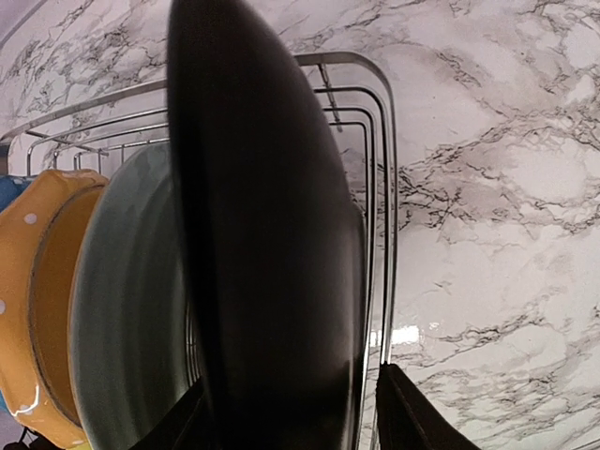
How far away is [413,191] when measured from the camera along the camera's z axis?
0.229 meters

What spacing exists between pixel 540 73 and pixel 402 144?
0.454 ft

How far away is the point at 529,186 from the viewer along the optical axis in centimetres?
20.5

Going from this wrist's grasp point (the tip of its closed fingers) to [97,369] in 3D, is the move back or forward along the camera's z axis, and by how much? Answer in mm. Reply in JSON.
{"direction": "back", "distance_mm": 21}

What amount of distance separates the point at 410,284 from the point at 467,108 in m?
0.144

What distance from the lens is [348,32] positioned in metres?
0.220

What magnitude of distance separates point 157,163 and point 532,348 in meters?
0.317

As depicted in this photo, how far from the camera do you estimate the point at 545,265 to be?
0.210 m

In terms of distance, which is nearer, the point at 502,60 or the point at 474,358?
the point at 502,60

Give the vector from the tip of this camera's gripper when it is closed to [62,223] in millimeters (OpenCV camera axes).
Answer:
(-121, -51, 44)

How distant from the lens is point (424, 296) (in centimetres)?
23.9

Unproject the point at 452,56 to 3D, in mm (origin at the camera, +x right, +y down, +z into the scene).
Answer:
(122, -127, 204)

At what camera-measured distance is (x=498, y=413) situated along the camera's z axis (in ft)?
0.774

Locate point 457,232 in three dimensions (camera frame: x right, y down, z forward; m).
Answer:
(0.126, 0.008, 0.225)

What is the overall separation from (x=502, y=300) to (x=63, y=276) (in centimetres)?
30.7

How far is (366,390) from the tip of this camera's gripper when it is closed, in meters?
0.208

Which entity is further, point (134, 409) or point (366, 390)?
point (366, 390)

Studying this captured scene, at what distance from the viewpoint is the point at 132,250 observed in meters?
0.091

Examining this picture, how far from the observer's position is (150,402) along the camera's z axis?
85 mm

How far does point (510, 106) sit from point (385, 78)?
0.102 m

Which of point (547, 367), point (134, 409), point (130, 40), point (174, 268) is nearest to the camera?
point (134, 409)

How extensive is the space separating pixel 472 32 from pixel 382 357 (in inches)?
10.93

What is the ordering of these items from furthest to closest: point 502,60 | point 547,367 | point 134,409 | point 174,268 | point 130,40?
1. point 130,40
2. point 547,367
3. point 502,60
4. point 174,268
5. point 134,409

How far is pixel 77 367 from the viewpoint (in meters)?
0.067

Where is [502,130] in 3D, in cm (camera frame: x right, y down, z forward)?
(16.1, -7.0, 20.4)

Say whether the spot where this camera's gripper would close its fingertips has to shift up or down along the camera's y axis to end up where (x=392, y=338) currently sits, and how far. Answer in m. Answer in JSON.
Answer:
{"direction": "down", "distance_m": 0.046}

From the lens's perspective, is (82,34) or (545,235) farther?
(82,34)
